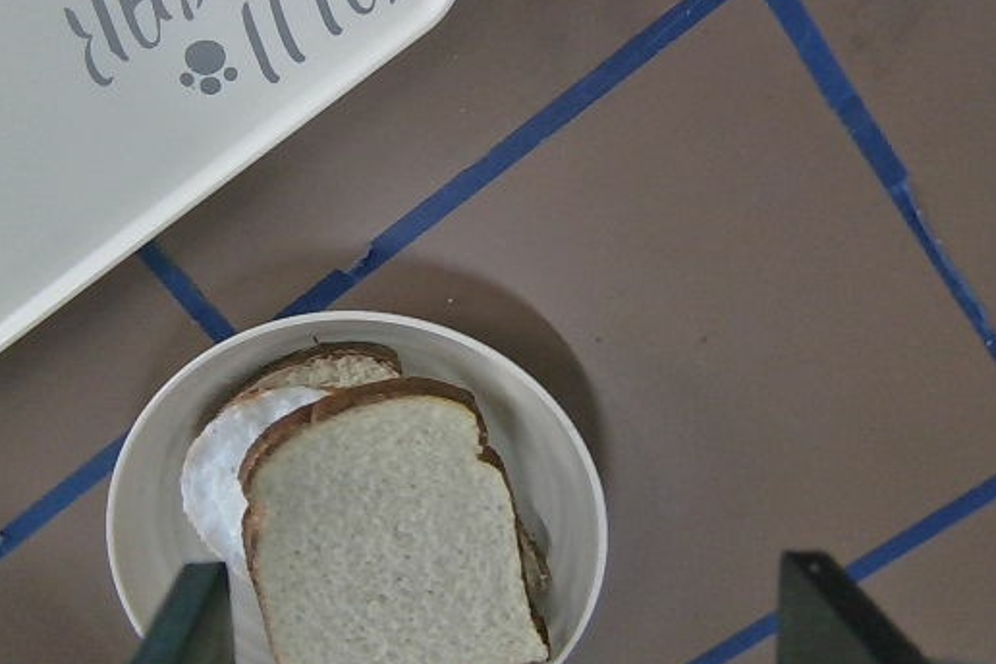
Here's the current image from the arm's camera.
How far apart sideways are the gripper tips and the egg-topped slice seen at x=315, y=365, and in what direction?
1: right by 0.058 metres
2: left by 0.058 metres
2: left by 0.058 metres
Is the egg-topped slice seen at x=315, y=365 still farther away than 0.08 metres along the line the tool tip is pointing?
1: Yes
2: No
1: Yes
